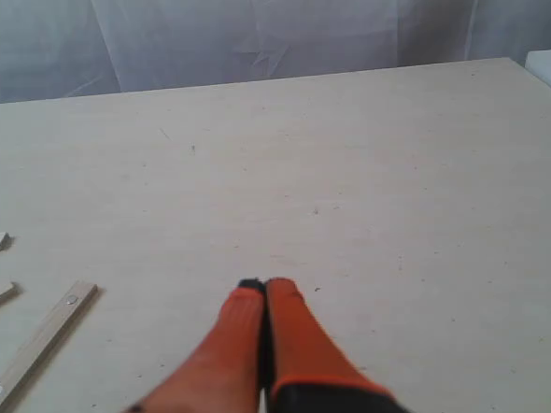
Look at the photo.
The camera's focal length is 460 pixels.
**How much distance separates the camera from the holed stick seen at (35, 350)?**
Roughly 32.3 centimetres from the viewpoint.

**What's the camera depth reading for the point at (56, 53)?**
Maybe 74.7 centimetres.

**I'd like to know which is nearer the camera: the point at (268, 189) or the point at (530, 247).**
Looks like the point at (530, 247).

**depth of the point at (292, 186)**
Maybe 45.5 centimetres.

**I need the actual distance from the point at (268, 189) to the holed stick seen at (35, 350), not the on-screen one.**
Roughly 23.7 centimetres.

